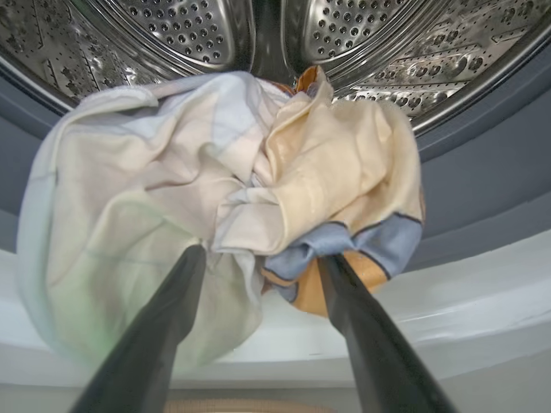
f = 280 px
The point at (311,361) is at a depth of 20.6 centimeters.
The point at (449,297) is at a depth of 17.4 centimeters.
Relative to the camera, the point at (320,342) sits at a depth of 20.2 centimeters.
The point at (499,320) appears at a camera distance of 16.9 centimeters.
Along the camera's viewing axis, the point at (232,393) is 27.6 centimeters out.
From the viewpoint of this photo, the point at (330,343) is 20.1 centimeters away.
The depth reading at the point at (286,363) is 20.7 centimeters.
